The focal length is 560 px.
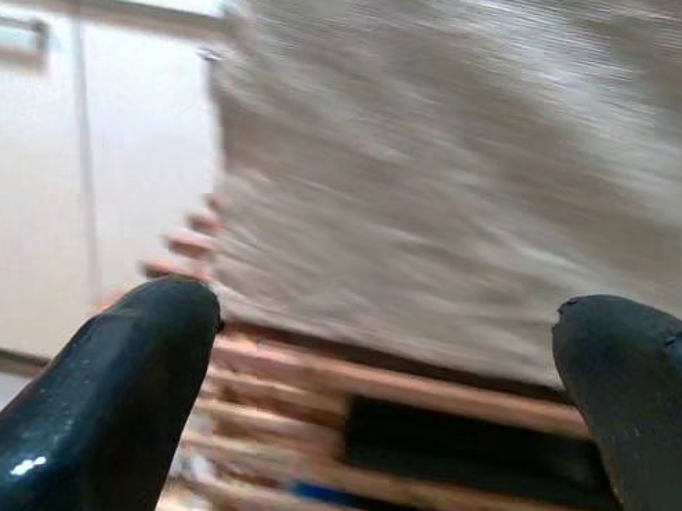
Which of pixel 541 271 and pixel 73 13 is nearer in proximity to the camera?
pixel 541 271

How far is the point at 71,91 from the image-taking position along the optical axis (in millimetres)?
822

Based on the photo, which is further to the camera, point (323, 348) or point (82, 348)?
point (323, 348)

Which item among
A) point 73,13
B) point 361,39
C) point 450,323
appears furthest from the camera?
point 73,13

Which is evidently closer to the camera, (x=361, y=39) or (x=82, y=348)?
(x=82, y=348)

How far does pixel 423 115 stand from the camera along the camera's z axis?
294 millimetres

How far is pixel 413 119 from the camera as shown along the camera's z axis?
0.295m

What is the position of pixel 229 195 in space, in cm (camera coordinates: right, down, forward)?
(-6.6, -3.6, 33.3)

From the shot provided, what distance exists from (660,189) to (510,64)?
110mm

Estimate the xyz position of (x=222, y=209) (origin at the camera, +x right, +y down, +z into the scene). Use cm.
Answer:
(-7.2, -2.8, 33.8)

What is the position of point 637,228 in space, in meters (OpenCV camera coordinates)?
(0.167, -0.015, 0.311)

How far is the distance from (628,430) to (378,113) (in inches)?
9.44

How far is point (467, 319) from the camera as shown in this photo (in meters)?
0.346

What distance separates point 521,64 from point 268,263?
0.183 meters

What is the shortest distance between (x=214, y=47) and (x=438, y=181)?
0.141 meters

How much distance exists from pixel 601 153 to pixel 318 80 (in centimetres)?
15.5

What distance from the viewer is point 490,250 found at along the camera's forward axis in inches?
12.76

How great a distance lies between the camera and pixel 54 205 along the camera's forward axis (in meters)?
0.907

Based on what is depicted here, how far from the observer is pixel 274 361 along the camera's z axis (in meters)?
0.375

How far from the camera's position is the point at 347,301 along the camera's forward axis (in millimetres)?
351

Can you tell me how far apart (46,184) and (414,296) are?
2.526ft

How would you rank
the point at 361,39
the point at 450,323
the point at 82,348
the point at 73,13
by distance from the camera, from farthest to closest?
1. the point at 73,13
2. the point at 450,323
3. the point at 361,39
4. the point at 82,348

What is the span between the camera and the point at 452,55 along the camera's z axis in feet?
0.916
